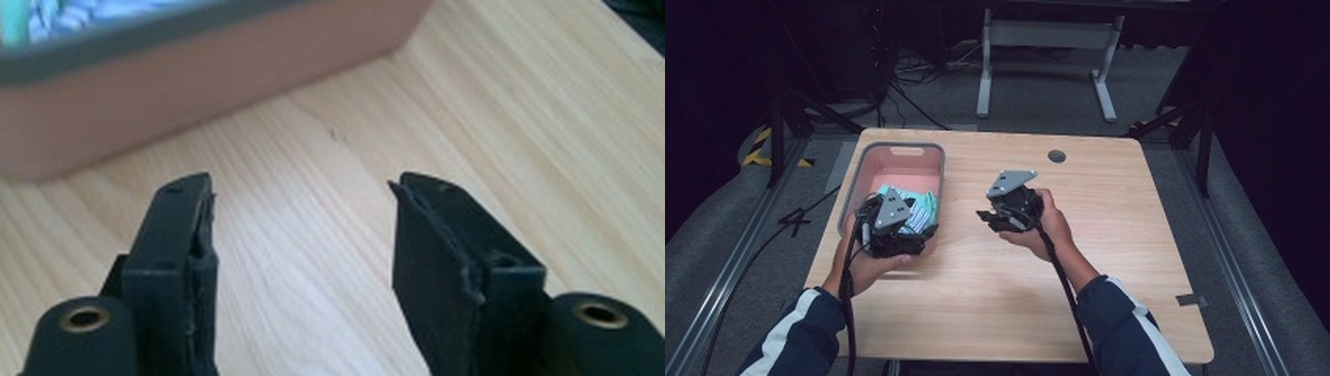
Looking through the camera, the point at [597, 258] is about 12 inches away.
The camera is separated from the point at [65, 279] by 9 inches.
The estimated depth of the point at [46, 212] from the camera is 9 inches.
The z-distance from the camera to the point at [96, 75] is 8 inches.
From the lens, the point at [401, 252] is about 4 inches away.
